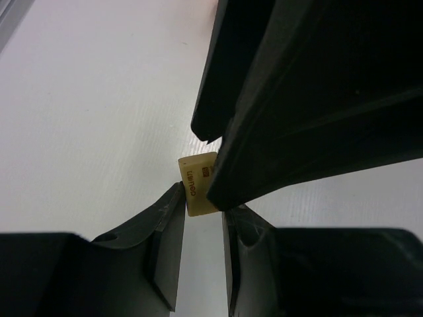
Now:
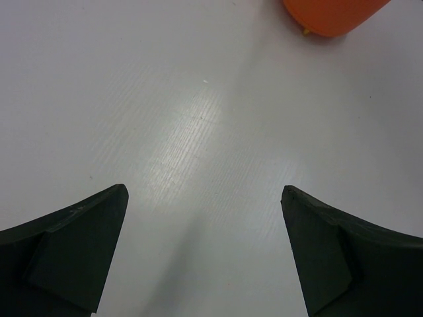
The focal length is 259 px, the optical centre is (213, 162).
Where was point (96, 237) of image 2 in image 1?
on the gripper
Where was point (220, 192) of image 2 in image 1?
[208, 229]
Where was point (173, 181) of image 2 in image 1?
hidden
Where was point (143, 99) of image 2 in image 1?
[117, 161]
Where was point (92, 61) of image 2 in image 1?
[66, 140]
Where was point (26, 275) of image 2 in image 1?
on the gripper
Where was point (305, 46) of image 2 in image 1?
hidden
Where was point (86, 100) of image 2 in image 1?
[67, 177]
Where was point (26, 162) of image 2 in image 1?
hidden
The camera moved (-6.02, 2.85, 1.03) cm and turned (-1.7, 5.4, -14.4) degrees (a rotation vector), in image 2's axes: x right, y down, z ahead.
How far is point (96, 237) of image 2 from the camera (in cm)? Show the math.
In image 1: it moves with the camera, so can't triangulate
Depth ≈ 11.3 cm
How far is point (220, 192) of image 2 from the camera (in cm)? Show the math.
In image 1: (208, 229)
Lens distortion: small
Corrected for the turn = (208, 229) rotated by (1.7, -5.4, 14.4) degrees = (168, 215)
Parallax in x = 168 − 220 = -52 px
Pixels from centre = 168 − 213 = -45 px
Depth = (focal length × move right − pixels from centre × move ahead) ÷ parallax = (259 × (-6.02) − (-45) × 1.03) ÷ (-52) = (-1559.18 − (-46.35)) ÷ (-52) = -1512.83 ÷ (-52) = 29.1 cm
